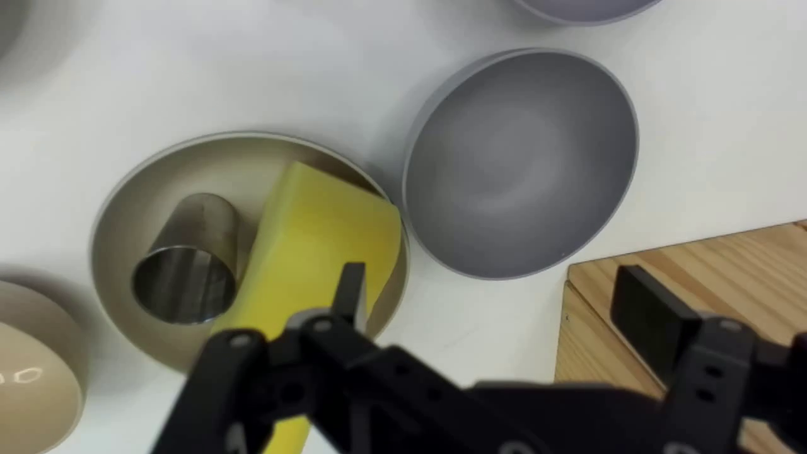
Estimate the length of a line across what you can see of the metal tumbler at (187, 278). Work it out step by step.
Physical span ~ 9.4 cm
Edge pixels: (160, 319), (234, 209)
Span in the image = sqrt((234 - 160)**2 + (319 - 209)**2) = 133 px
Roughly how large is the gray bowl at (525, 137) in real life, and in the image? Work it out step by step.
Physical span ~ 17.0 cm
Edge pixels: (499, 278), (541, 49)
Span in the image = sqrt((541 - 499)**2 + (278 - 49)**2) = 233 px
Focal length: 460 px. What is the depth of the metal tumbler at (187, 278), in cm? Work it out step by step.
Distance from the camera = focal length * physical span / span in the image = 460 * 9.4 / 133 = 32.5 cm
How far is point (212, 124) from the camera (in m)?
0.328
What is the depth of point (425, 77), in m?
0.341
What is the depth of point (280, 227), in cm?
24.2
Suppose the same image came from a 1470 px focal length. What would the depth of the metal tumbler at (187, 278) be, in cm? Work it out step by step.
Distance from the camera = focal length * physical span / span in the image = 1470 * 9.4 / 133 = 103.9 cm
